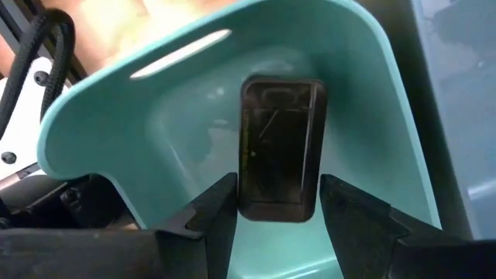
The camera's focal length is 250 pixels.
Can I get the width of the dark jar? A grasp on the dark jar requires a jaw opening of about 0.032 m.
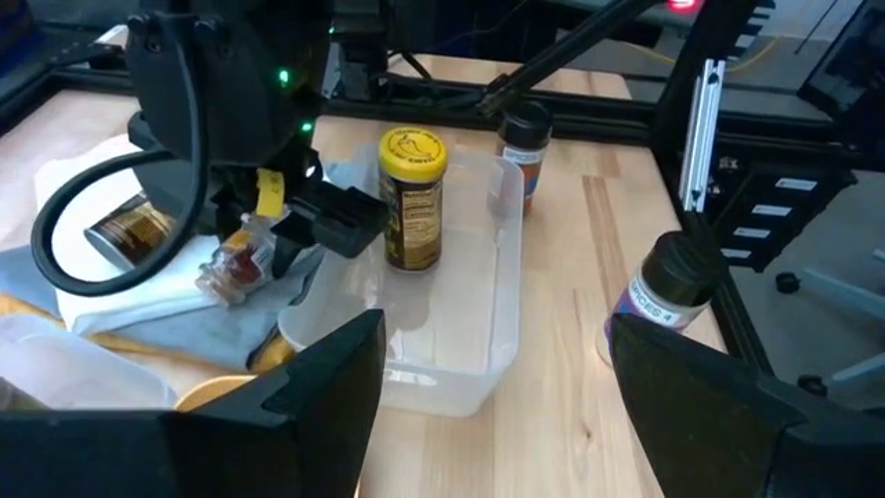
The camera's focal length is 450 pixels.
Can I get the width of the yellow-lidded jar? A grasp on the yellow-lidded jar requires a jaw opening of about 0.043 m.
